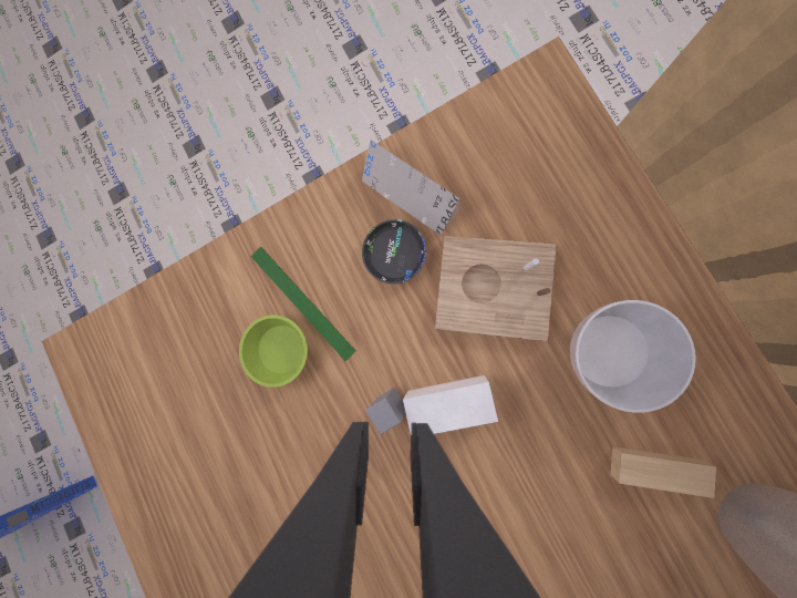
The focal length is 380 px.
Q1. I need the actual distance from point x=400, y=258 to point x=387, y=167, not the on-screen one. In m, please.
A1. Around 0.103 m

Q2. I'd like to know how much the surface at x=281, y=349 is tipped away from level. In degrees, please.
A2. Around 0°

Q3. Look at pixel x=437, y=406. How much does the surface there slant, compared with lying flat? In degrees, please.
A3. Around 0°

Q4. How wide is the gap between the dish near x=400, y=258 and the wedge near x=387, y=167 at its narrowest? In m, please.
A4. Around 0.016 m

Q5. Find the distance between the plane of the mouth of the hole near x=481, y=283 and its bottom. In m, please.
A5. Around 0.011 m

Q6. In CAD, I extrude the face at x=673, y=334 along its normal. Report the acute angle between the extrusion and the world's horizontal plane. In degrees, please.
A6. Around 8°

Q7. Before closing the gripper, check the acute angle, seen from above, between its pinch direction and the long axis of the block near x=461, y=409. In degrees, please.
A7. Around 14°

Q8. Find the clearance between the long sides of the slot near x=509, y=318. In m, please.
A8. Around 0.009 m

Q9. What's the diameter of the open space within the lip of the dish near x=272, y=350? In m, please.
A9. Around 0.075 m

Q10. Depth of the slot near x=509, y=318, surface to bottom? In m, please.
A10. Around 0.004 m

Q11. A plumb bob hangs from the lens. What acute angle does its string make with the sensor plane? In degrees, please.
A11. Around 82°

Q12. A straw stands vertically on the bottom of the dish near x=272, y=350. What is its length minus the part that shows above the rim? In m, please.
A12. Around 0.022 m

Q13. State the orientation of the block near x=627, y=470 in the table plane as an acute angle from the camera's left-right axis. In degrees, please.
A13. Around 6°

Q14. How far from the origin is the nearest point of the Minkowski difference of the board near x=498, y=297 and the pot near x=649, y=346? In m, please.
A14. Around 0.022 m

